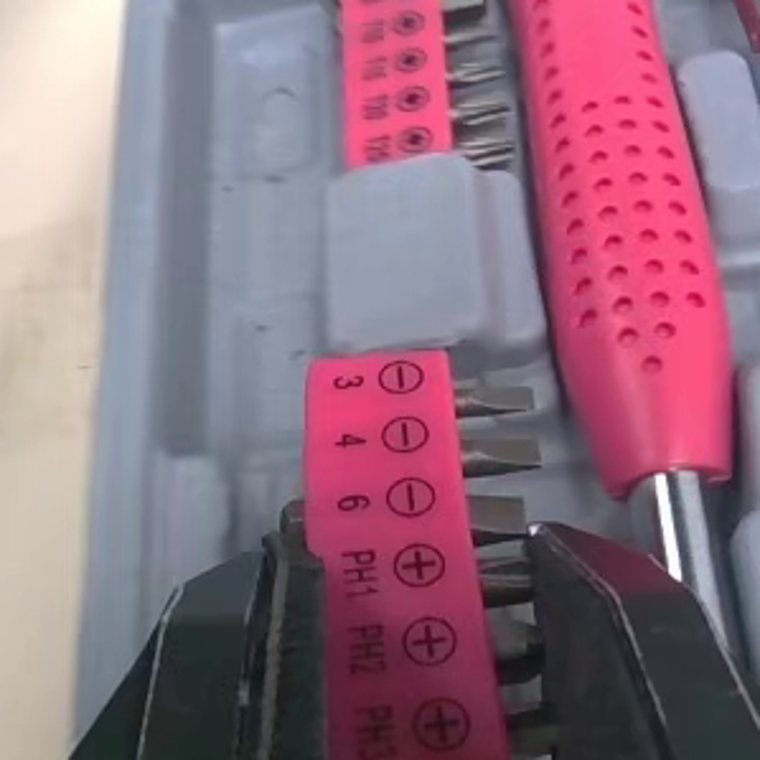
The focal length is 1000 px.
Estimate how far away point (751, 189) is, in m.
0.138
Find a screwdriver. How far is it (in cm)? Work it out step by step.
Location: (629, 260)
Edge pixels: (543, 277), (710, 244)
Span in pixels = sqrt((710 - 543)**2 + (277 - 244)**2) = 170 px
Real span ~ 2.2 cm
Distance from the camera = focal length * real span / span in pixels = 1000 * 2.2 / 170 = 12.9 cm
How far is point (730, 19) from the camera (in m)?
0.153
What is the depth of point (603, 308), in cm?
12.6
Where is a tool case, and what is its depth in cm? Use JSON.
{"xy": [268, 255], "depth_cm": 15.6}
